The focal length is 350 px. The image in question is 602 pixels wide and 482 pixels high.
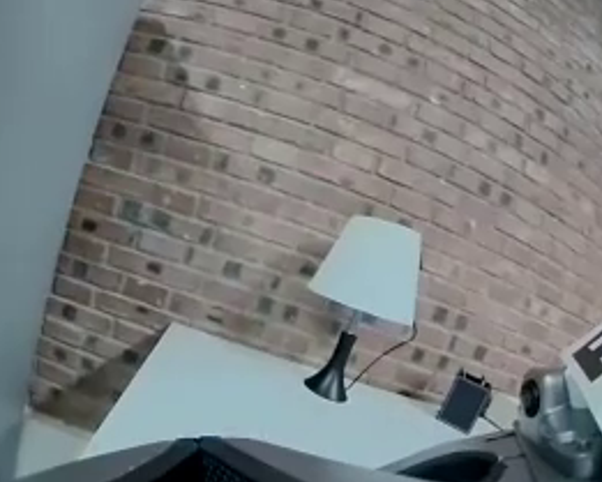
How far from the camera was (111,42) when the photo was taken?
597 mm

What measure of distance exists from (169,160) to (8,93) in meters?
0.437

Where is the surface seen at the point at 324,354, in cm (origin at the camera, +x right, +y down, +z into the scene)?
(6.5, 27.9, 86.2)

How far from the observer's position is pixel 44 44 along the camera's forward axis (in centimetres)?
37.9

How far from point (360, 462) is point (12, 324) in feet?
2.188

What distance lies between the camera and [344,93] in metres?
0.859

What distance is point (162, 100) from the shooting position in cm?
75.9

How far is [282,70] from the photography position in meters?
0.824

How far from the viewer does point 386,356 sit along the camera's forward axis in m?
0.901

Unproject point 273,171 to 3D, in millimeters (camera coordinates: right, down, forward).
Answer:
(-61, -163, 823)

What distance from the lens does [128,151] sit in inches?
29.20

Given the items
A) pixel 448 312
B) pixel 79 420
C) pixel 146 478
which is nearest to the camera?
pixel 146 478

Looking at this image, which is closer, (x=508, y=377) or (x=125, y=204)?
(x=125, y=204)

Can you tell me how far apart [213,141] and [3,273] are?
537mm

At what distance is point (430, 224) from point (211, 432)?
2.422ft

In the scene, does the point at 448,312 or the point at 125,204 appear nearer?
the point at 125,204

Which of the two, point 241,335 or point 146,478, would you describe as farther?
point 241,335

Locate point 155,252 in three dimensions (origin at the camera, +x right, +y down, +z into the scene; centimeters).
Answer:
(-33.4, 2.3, 76.1)

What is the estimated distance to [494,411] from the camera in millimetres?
938

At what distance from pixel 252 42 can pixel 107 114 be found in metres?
0.394

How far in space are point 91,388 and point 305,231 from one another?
2.217 feet

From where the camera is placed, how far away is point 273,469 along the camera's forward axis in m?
0.083

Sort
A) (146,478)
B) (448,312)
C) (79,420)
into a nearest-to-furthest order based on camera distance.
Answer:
(146,478) < (79,420) < (448,312)
